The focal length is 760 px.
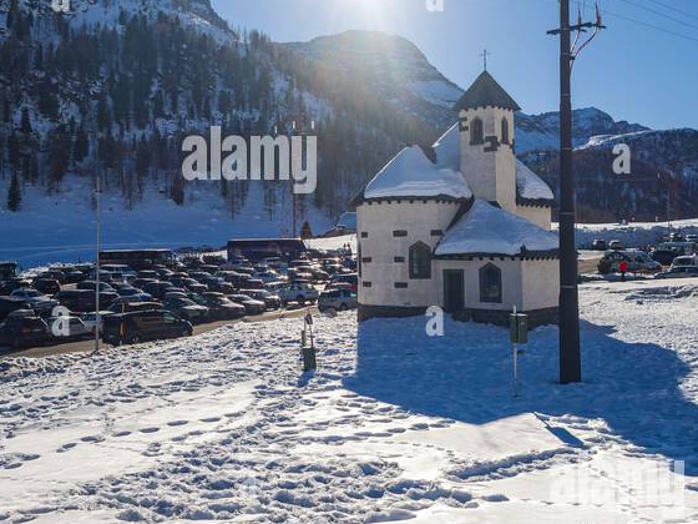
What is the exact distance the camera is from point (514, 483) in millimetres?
11549

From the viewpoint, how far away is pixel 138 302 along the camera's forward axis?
42723mm

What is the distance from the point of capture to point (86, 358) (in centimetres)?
2723

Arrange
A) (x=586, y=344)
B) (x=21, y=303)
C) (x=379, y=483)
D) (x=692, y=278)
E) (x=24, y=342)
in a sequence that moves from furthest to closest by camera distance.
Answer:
(x=692, y=278) → (x=21, y=303) → (x=24, y=342) → (x=586, y=344) → (x=379, y=483)

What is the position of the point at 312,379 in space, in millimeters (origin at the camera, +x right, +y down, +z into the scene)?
(-1118, 3212, 21029)

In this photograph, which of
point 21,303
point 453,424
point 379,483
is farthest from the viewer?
point 21,303

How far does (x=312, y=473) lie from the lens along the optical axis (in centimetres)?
1161

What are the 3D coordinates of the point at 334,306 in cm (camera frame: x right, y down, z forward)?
(-105, 252, 4417)

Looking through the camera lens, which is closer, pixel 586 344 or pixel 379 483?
pixel 379 483

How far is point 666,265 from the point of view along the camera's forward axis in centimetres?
6623

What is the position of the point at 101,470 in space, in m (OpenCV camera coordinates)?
(-3.92, 3.27, 11.66)

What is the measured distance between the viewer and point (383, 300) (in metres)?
34.2

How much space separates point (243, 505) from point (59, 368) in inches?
689

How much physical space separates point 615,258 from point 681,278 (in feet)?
28.5

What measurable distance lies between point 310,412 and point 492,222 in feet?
60.6

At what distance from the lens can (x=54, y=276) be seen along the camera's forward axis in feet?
185

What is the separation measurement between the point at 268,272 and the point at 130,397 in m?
42.8

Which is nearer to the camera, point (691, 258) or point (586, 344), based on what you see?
point (586, 344)

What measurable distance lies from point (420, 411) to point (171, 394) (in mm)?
6226

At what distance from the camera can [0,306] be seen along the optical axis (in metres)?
40.0

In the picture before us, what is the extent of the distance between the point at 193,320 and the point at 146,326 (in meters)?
6.32

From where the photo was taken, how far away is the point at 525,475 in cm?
1199

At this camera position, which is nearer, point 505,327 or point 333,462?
point 333,462
